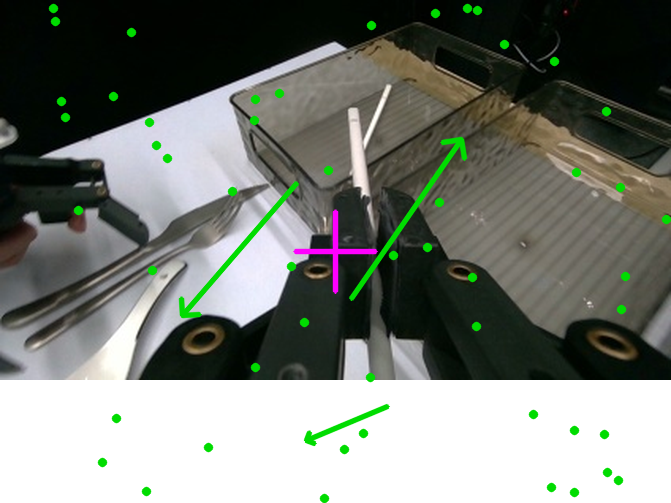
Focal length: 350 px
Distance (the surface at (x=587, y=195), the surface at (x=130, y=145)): 49 cm
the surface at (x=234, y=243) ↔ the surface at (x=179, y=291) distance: 6 cm
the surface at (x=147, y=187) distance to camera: 36 cm
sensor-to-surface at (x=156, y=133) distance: 42 cm
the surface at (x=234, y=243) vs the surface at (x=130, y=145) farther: The surface at (x=130, y=145)
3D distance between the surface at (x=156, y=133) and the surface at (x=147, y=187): 9 cm
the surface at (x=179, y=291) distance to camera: 28 cm
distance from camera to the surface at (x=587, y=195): 33 cm
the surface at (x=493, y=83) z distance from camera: 38 cm
